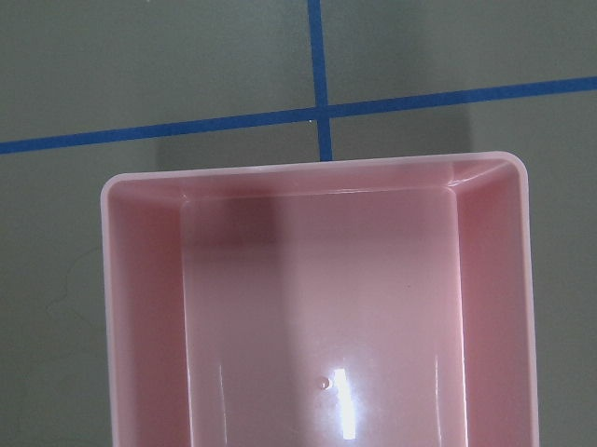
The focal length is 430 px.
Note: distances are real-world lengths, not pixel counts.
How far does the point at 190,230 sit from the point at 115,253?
0.09 m

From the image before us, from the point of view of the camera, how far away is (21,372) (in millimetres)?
375

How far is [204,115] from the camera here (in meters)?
0.36

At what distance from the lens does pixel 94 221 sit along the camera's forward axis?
36.8 cm

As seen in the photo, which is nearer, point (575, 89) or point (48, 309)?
point (575, 89)

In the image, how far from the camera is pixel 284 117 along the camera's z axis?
352 millimetres

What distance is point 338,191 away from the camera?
344mm

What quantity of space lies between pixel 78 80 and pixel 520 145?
1.205ft

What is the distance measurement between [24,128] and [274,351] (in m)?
0.29

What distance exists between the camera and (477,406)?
12.68 inches

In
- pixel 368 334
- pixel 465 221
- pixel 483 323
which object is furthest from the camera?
pixel 368 334

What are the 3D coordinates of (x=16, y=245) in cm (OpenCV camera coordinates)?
(-24.7, 2.0, 37.5)

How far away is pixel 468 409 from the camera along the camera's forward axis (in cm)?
33.6

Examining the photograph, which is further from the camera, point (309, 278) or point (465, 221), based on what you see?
point (309, 278)

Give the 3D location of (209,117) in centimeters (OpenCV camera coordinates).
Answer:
(-7.5, -8.7, 35.8)

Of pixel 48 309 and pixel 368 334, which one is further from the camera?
pixel 48 309

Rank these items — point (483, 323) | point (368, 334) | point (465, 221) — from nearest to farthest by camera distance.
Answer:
point (483, 323) < point (465, 221) < point (368, 334)

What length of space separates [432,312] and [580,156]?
165 millimetres

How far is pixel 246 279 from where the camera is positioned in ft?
1.16

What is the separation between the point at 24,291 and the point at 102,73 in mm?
200

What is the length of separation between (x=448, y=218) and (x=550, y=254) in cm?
8.3

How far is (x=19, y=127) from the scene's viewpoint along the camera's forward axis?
0.37 metres

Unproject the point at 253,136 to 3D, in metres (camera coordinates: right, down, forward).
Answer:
(-0.038, -0.071, 0.355)
